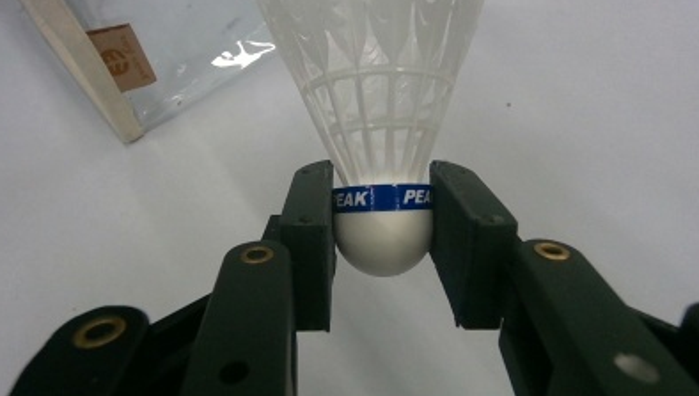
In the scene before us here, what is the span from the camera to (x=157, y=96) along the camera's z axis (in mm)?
219

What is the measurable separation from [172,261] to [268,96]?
0.329 feet

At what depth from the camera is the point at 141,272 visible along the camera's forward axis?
177mm

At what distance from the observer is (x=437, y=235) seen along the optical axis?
98 mm

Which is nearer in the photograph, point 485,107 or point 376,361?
point 376,361

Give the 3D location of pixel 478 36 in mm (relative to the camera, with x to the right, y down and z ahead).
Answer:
(75, -94, 223)

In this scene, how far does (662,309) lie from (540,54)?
14.2 cm

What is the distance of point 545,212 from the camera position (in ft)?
0.580

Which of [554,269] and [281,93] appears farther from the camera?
[281,93]

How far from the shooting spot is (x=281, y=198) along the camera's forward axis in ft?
0.619

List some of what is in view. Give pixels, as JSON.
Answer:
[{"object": "shuttlecock", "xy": [378, 123]}]

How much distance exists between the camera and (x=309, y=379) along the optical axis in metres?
0.155

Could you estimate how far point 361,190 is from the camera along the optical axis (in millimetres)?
96

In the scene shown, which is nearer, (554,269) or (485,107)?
(554,269)

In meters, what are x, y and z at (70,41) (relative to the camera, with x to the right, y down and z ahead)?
(-0.114, -0.064, 0.158)

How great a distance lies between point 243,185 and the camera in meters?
0.193

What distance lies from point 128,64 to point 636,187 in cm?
24.3
